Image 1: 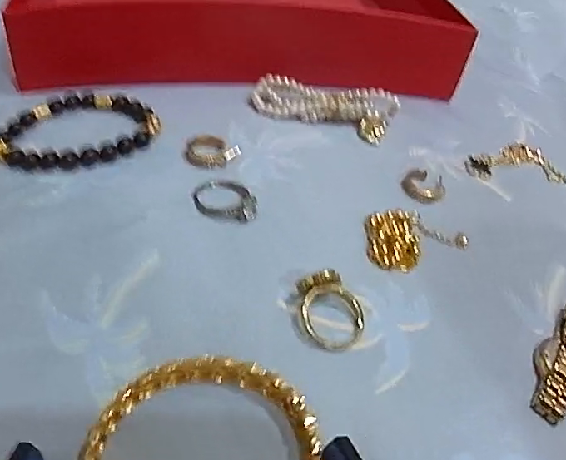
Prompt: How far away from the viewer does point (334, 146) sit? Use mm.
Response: 227 mm

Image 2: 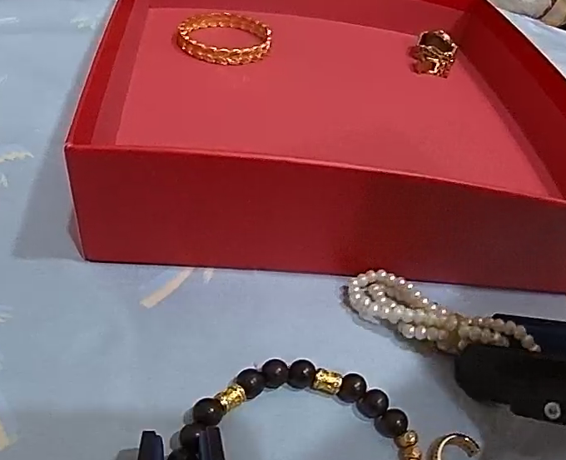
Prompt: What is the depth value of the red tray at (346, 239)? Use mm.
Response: 165 mm

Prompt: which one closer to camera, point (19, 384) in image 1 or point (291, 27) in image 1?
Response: Point (19, 384) in image 1

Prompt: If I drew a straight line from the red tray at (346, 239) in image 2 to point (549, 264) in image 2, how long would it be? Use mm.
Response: 88 mm

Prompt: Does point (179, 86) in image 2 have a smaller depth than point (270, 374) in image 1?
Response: No

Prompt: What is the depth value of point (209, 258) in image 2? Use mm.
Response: 166 mm

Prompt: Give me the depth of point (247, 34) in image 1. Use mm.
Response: 238 mm

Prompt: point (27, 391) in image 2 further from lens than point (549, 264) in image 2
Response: No

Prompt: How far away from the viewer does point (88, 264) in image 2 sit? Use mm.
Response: 162 mm

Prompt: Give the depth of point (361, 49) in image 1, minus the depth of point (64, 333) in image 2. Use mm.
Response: 113 mm

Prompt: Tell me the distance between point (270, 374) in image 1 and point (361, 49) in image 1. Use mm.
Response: 183 mm

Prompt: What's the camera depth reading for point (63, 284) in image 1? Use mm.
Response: 148 mm

